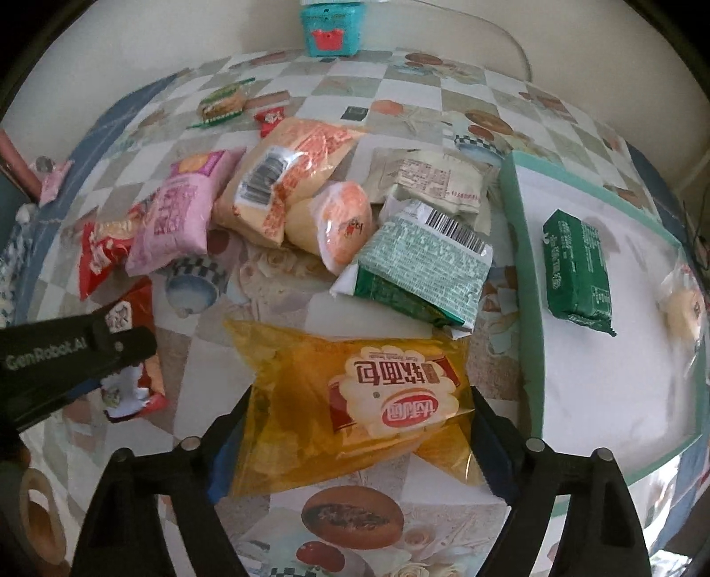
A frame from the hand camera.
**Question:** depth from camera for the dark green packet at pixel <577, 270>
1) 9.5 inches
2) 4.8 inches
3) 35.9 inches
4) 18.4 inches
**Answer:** 2

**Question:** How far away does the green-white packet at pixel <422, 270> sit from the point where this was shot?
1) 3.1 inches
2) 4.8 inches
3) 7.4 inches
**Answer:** 2

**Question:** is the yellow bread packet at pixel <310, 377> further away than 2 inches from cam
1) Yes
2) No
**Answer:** 1

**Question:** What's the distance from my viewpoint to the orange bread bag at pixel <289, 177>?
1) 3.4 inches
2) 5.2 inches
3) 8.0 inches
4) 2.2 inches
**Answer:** 2

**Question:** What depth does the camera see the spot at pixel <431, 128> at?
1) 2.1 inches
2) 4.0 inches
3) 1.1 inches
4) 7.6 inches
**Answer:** 4

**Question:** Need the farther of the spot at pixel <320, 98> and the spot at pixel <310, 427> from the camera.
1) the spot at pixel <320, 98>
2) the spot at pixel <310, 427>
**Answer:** 1

